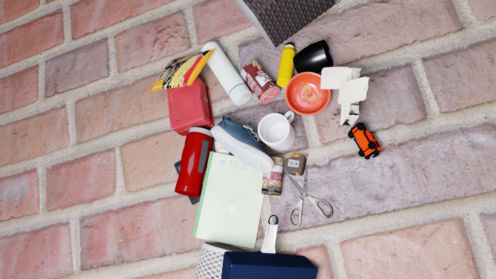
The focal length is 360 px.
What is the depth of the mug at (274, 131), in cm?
102.1
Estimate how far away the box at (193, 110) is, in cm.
113.7
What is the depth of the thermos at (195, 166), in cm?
106.4
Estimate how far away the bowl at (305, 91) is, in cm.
103.6
